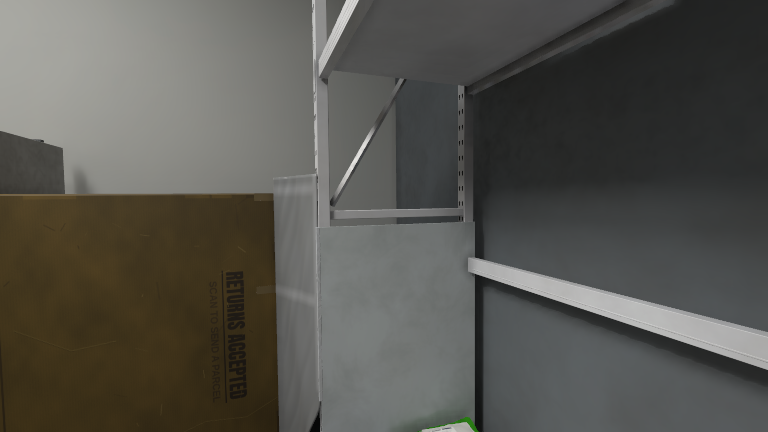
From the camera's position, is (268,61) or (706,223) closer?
(706,223)

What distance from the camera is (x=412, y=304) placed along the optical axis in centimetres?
109.6

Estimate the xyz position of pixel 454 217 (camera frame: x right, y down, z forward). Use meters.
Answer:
(0.274, 0.006, 1.370)

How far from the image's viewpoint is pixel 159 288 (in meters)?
1.038

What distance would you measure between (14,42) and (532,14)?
6.114ft

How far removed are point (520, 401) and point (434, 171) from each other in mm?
897

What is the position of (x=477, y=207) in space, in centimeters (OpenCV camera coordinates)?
(32.6, -3.0, 122.7)

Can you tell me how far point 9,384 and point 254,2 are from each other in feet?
5.433

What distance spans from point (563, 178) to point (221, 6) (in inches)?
64.24

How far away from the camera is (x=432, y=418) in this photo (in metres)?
1.137

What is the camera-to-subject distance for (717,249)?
59.1 cm

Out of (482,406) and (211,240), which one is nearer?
(211,240)

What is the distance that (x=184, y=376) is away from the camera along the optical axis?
1070 mm

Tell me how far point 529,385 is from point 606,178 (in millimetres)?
621

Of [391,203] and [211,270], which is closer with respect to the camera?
[211,270]

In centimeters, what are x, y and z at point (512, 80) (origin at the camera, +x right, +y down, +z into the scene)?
(38.2, -40.3, 104.6)

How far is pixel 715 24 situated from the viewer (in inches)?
23.07

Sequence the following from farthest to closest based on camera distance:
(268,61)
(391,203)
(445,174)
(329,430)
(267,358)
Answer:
(391,203)
(268,61)
(445,174)
(267,358)
(329,430)

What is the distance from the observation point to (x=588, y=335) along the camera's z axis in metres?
0.826

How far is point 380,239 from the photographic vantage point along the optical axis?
1052mm

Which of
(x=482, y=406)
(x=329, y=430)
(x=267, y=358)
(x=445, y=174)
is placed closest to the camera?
(x=329, y=430)

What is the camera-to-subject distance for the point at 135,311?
3.344 ft

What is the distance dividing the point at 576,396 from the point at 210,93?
69.57 inches
